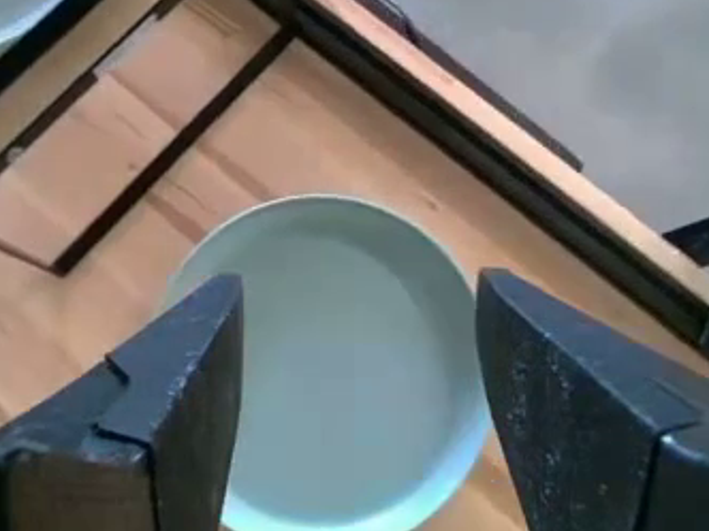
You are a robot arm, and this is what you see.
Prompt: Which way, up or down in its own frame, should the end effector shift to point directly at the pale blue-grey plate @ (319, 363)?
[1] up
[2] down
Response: [2]

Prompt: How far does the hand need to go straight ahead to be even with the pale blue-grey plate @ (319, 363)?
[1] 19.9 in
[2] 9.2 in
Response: [2]

